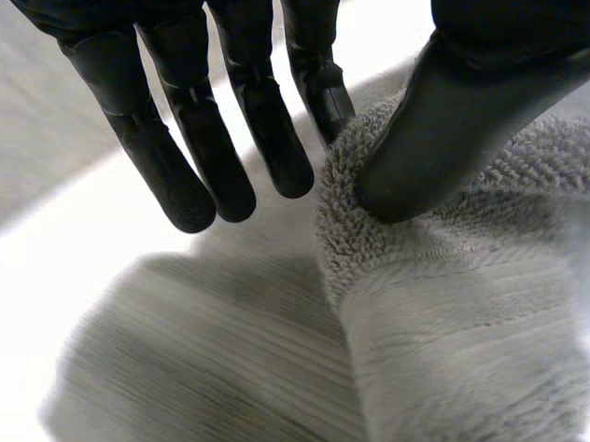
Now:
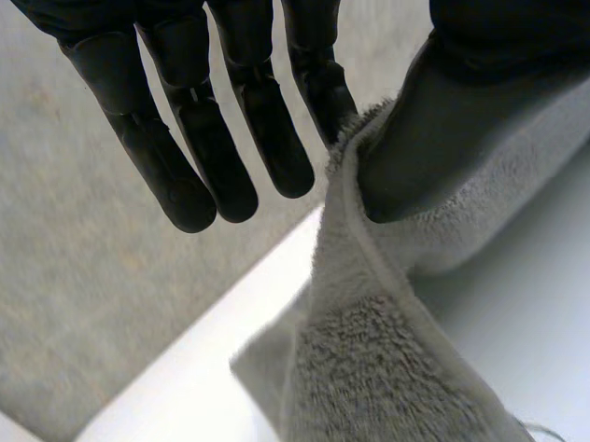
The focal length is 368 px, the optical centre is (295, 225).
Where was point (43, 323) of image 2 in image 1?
out of view
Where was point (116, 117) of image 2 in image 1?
on the gripper
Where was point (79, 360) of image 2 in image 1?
out of view
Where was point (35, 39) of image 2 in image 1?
out of view
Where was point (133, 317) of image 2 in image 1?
out of view
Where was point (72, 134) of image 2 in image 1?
out of view
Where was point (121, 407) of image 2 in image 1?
out of view
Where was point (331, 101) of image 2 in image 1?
moved
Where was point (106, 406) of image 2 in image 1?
out of view
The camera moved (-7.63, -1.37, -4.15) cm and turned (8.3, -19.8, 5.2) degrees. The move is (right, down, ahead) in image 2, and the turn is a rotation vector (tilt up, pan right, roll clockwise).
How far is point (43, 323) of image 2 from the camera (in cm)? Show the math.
Match in image 1: out of view, so can't triangulate
Depth by eye ≈ 52.5 cm
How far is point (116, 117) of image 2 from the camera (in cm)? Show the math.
Match in image 1: it moves with the camera, so can't triangulate
Depth by eye ≈ 12.6 cm
